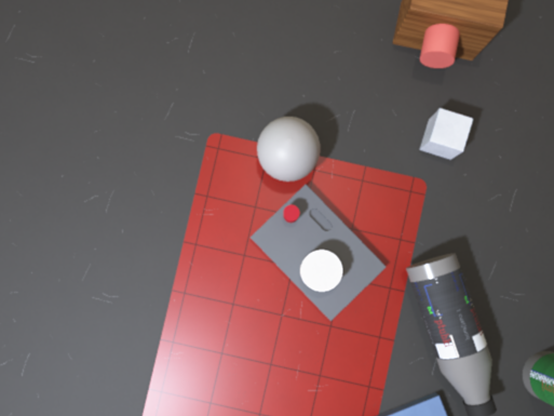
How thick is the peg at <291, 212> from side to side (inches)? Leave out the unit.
0.7
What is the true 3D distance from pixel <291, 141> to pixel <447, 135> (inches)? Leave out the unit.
6.7
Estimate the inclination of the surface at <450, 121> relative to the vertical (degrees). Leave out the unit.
90
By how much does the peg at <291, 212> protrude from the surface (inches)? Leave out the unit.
0.8
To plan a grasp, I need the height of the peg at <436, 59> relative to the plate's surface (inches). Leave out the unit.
1.1
